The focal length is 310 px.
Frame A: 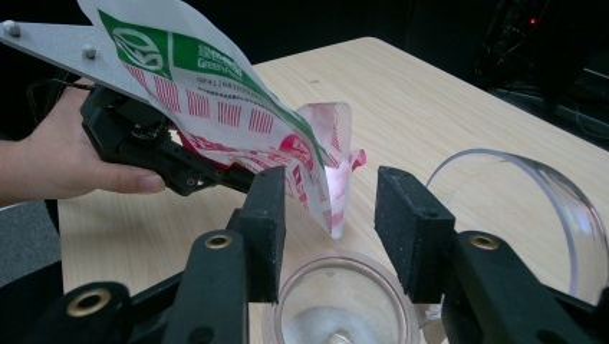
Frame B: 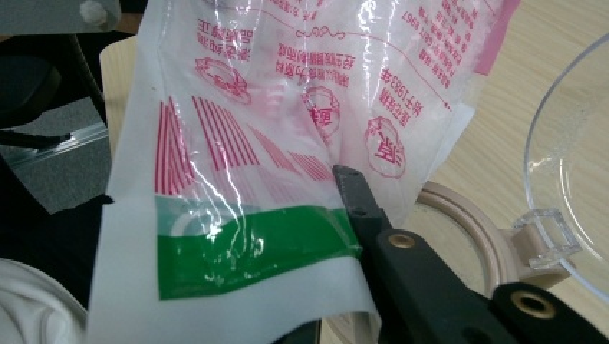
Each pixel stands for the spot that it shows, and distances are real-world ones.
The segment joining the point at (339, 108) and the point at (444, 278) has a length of 0.084 meters.
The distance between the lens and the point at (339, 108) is 0.129 meters.
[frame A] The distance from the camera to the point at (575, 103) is 1.552 meters.
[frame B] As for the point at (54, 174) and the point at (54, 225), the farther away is the point at (54, 174).
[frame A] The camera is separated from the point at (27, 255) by 0.967 meters.
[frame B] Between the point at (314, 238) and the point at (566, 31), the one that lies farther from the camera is the point at (566, 31).
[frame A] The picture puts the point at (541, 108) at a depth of 1.517 meters.
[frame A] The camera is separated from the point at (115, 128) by 0.200 meters.
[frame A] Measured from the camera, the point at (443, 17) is 1.379 meters away.
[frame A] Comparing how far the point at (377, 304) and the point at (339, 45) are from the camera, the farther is the point at (339, 45).
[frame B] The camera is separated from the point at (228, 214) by 0.068 meters.
